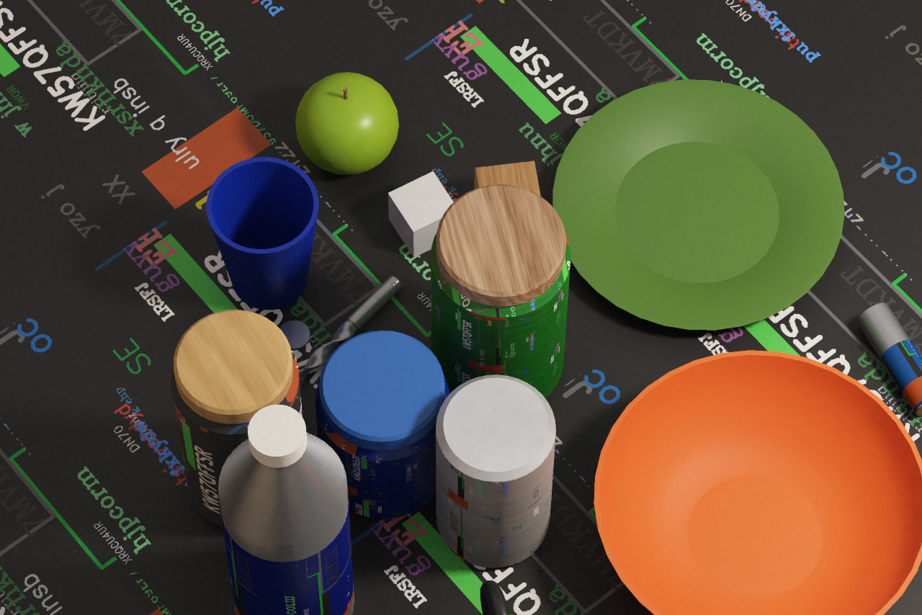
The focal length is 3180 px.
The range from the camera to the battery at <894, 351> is 1.9 m.
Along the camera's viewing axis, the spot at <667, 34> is 2.0 m out.
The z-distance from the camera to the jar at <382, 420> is 1.8 m.
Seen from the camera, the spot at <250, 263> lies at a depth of 1.9 m.
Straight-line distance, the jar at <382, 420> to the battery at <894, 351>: 0.3 m.
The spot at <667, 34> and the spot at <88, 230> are 0.4 m apart.
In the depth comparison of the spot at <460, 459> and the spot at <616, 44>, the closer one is the spot at <460, 459>.
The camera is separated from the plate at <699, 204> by 2.0 m.
